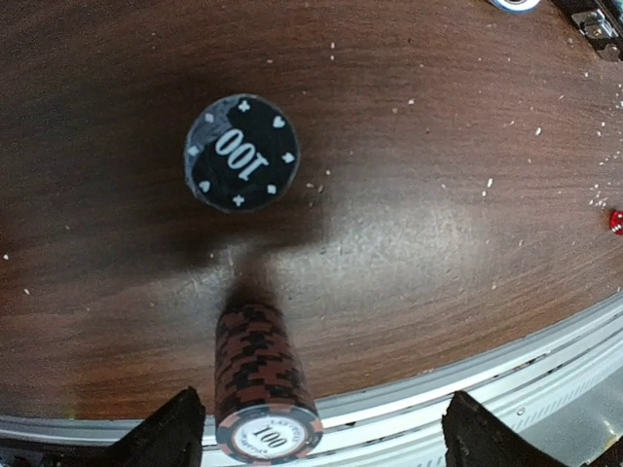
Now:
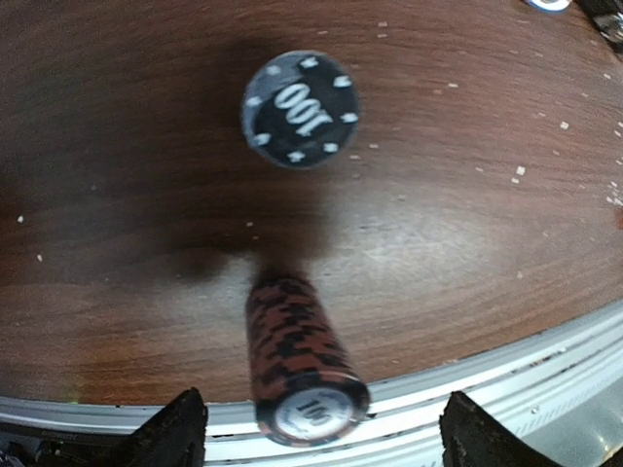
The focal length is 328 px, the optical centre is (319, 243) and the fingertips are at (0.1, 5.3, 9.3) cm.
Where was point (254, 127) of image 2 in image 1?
[194, 177]
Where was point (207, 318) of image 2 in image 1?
[183, 341]
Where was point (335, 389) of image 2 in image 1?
[285, 418]
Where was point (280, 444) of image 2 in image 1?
[243, 462]
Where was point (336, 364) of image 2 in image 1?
[285, 395]
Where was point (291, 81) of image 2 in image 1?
[225, 128]
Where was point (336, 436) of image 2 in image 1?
[294, 455]
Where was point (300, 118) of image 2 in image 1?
[239, 162]
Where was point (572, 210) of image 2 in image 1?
[550, 217]
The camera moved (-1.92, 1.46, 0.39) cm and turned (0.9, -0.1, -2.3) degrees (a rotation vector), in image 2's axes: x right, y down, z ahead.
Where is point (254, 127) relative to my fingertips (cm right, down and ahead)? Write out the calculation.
Same point in image 1: (194, 177)
Lens distortion: too large to triangulate
Depth by eye ≈ 9.9 cm
Right of the camera ≈ -2.1 cm
Down from the camera ≈ -3.7 cm
From the fingertips = (right, down, depth) - fingertips = (-2.1, -3.7, 9.9) - (0.1, 5.3, 9.3) = (-2.2, -9.0, 0.6) cm
Between the fingers? no
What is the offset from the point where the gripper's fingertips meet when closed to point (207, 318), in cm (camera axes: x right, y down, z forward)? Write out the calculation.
Same point in image 1: (183, 341)
Lens distortion: too large to triangulate
Depth by eye ≈ 15.5 cm
Right of the camera ≈ -5.6 cm
Down from the camera ≈ 3.8 cm
From the fingertips = (right, down, depth) - fingertips = (-5.6, 3.8, 15.5) - (0.1, 5.3, 9.3) = (-5.7, -1.5, 6.2) cm
Between the fingers? no
